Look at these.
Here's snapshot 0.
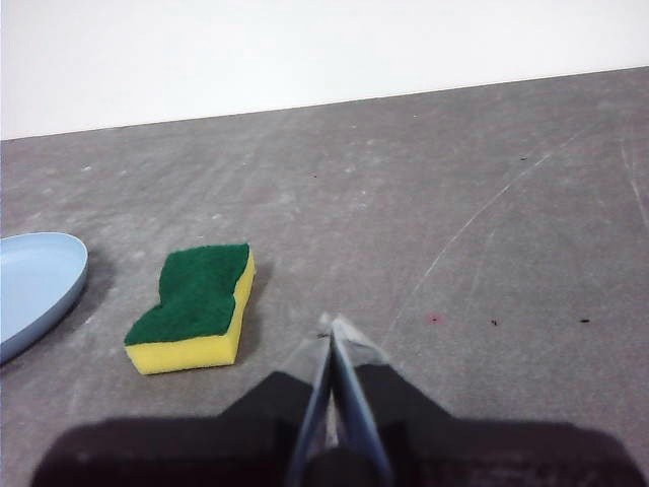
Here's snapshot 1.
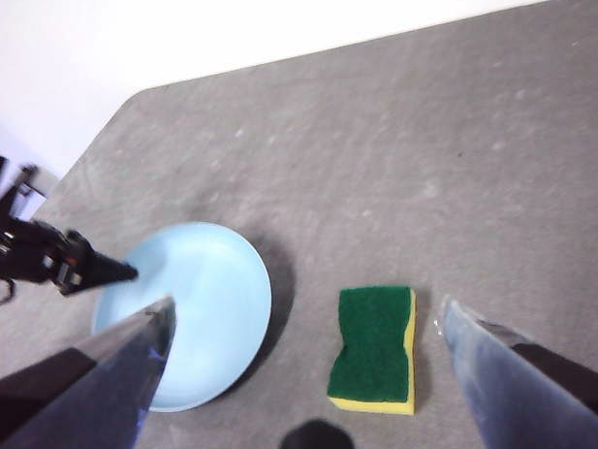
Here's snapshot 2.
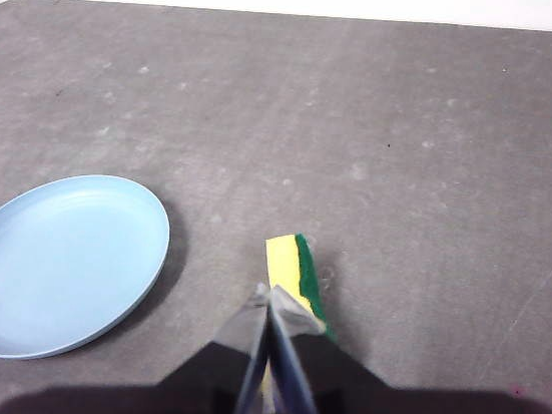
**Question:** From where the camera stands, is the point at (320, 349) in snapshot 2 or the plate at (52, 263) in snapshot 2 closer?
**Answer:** Pretty sure it's the point at (320, 349) in snapshot 2.

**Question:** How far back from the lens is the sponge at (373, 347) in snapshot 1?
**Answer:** 36.0 cm, roughly.

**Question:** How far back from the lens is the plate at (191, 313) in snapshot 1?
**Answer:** I'd estimate 51.5 cm.

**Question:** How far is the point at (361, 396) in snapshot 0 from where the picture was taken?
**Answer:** Estimated at 8.7 cm.

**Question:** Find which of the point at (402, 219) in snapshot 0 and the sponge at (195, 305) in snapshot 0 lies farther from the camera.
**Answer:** That's the point at (402, 219) in snapshot 0.

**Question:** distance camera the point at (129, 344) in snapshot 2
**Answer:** That's 36.6 cm.

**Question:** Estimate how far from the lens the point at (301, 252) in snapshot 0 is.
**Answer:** It's roughly 40.2 cm from the lens.

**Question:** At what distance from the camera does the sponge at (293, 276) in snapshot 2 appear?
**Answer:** Estimated at 32.1 cm.

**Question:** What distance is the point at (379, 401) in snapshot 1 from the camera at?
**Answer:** Depth: 33.5 cm.

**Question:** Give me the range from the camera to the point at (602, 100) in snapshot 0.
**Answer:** The depth is 58.7 cm.

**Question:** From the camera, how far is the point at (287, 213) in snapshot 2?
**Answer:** 44.8 cm.

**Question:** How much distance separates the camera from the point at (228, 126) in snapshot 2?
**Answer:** It's roughly 55.0 cm from the lens.

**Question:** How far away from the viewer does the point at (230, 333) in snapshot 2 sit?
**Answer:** Approximately 9.9 cm.

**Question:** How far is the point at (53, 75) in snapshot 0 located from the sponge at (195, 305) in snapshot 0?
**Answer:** I'd say 74.9 cm.

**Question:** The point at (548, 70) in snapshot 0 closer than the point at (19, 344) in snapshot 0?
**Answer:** No.

